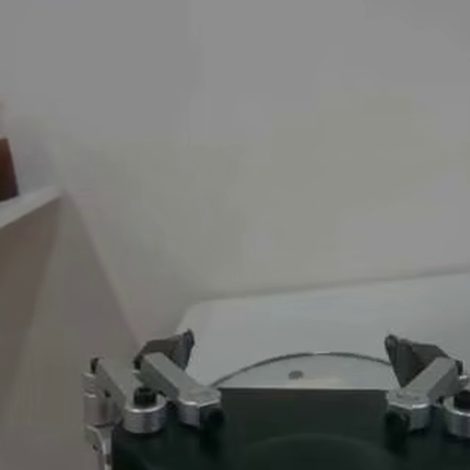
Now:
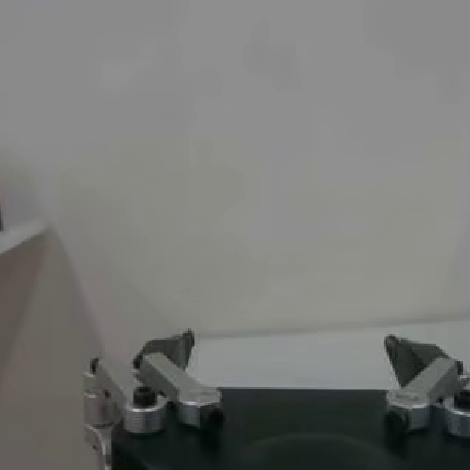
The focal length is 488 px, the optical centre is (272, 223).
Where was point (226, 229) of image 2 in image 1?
[239, 188]
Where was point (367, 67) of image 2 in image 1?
[377, 18]
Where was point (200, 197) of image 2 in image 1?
[212, 157]
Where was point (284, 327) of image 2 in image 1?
[299, 284]
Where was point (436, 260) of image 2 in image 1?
[449, 213]
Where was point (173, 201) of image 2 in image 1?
[186, 162]
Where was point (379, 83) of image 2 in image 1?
[389, 34]
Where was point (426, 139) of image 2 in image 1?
[437, 90]
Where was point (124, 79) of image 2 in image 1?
[133, 39]
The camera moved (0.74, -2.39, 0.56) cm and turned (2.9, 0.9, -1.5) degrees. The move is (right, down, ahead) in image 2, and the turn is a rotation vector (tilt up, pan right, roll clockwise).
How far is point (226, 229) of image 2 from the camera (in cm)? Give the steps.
Same point in image 1: (239, 188)
Lens distortion: small
Corrected for the turn = (239, 188) rotated by (-2.9, -0.9, 1.5) degrees = (232, 212)
Disparity in y = 212 - 229 = -17 px
Pixels from centre = 212 - 223 = -11 px
Depth = (focal length * move down - pixels from centre * move ahead) / disparity = (488 * (-2.39) - (-11) * 0.56) / (-17) = (-1166.32 - (-6.16)) / (-17) = -1160.16 / (-17) = 68.2 cm
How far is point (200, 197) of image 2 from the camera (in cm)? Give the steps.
Same point in image 1: (212, 157)
Lens distortion: small
Corrected for the turn = (212, 157) rotated by (-2.9, -0.9, 1.5) degrees = (206, 180)
Disparity in y = 180 - 197 = -17 px
Pixels from centre = 180 - 223 = -43 px
Depth = (focal length * move down - pixels from centre * move ahead) / disparity = (488 * (-2.39) - (-43) * 0.56) / (-17) = (-1166.32 - (-24.08)) / (-17) = -1142.24 / (-17) = 67.2 cm
